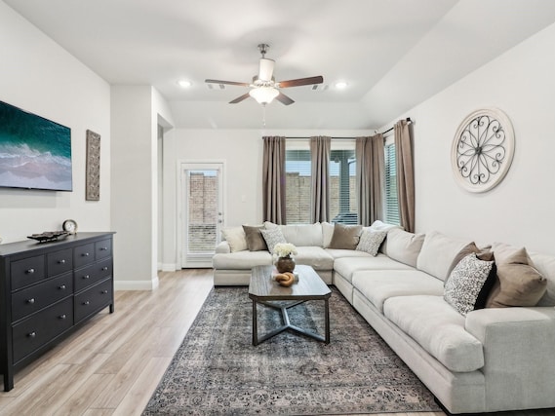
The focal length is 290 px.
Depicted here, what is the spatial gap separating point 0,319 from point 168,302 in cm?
191

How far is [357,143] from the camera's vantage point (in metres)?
5.59

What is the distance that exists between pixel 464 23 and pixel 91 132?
422cm

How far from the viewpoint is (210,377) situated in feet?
6.86

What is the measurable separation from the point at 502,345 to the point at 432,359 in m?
0.39

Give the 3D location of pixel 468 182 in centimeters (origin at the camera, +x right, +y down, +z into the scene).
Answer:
(204, -27, 318)

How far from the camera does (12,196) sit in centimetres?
254

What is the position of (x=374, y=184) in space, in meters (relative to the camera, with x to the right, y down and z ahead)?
(1.77, -0.43, 5.45)

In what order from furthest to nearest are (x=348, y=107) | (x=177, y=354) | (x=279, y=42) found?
(x=348, y=107) > (x=279, y=42) > (x=177, y=354)

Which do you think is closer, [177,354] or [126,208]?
[177,354]

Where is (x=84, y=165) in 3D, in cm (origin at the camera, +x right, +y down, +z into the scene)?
(-239, -53, 360)

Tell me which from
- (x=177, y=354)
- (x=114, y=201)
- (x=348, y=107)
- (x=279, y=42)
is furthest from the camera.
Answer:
(x=348, y=107)

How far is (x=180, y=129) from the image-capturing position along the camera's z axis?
5.55 metres

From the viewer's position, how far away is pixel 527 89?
2.47m

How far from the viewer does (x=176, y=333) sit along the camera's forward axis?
2.84 metres

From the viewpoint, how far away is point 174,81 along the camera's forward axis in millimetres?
4165

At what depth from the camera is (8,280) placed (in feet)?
6.46

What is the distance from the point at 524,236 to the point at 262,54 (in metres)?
3.08

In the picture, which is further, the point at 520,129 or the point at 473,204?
the point at 473,204

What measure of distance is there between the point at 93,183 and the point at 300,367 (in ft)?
11.0

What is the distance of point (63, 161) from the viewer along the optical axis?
3105 millimetres

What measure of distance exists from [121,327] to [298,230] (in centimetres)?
305

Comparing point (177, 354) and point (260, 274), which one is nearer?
point (177, 354)
